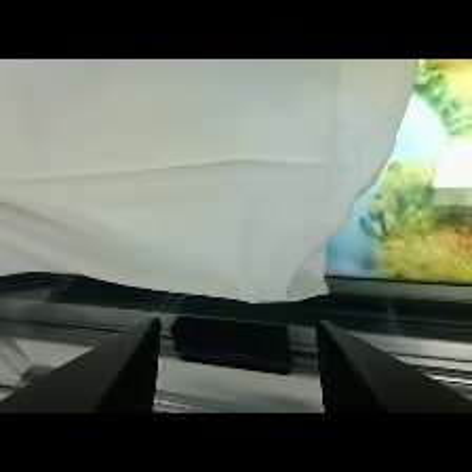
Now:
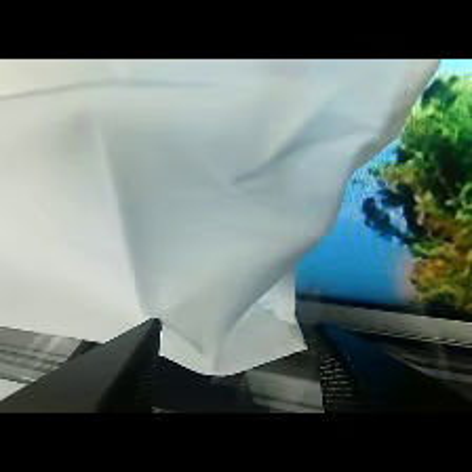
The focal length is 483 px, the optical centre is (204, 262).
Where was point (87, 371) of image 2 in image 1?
on the gripper
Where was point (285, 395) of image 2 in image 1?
[301, 342]
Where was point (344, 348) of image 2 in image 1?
on the gripper
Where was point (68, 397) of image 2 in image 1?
on the gripper
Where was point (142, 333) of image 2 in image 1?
on the gripper
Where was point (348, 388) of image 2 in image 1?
on the gripper
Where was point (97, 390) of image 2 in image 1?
on the gripper
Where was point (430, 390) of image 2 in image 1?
on the gripper
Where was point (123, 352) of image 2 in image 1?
on the gripper
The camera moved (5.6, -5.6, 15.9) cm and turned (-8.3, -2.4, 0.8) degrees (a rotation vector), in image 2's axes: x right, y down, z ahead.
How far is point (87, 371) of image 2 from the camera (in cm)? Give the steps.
Match in image 1: it moves with the camera, so can't triangulate
Estimated depth: about 12.1 cm
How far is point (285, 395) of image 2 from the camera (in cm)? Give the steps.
Match in image 1: (301, 342)
Lens distortion: small
Without the rotation = (301, 342) rotated by (8.3, 2.4, -0.8) degrees = (321, 270)
Shift in y = 270 - 395 = -125 px
Pixels from centre = 270 - 262 = 8 px
Depth = (focal length * move down - pixels from centre * move ahead) / shift = (483 * (-5.6) - 8 * 15.9) / (-125) = (-2704.8 - 127.2) / (-125) = -2832 / (-125) = 22.7 cm
